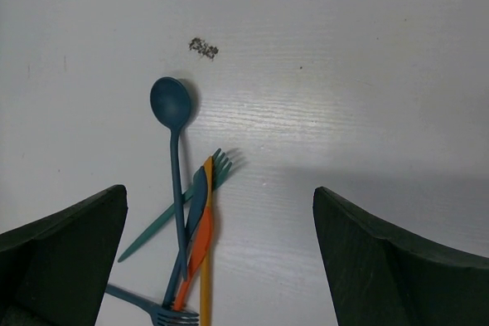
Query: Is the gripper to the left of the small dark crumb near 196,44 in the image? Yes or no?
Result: no
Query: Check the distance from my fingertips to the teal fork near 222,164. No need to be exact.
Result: 12 centimetres.
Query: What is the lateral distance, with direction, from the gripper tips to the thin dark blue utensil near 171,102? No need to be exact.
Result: That's 5 centimetres to the left.
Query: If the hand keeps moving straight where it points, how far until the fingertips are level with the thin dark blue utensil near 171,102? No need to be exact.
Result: 13 centimetres or so.
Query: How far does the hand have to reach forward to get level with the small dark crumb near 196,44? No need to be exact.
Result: The small dark crumb near 196,44 is 17 centimetres ahead.
